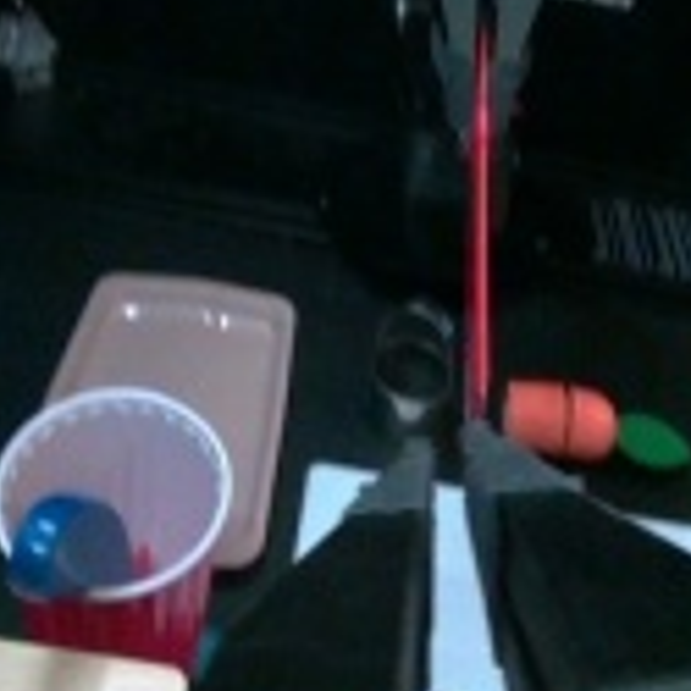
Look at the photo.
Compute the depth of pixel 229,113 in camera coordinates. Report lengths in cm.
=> 85.1 cm
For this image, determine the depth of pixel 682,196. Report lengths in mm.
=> 828 mm
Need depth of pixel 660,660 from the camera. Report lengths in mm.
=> 74 mm
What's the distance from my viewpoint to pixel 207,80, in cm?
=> 85.9 cm
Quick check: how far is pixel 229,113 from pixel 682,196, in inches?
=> 18.0 in
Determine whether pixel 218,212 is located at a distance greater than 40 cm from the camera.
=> Yes
